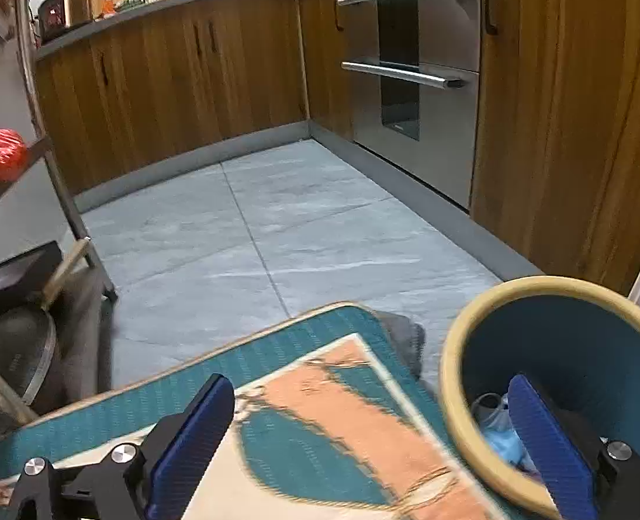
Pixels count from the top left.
Question: Looking from the camera, how much further away is point (285, 178) than point (350, 60) (mm)? Digits only.
Answer: 263

Question: Looking from the camera, how much further away is point (533, 183) than the patterned floor mat near (314, 425) (mm)? Digits only.
Answer: 260

Question: Looking from the camera, how much further away is point (294, 48) than point (298, 419) (mm)? Digits only.
Answer: 1089

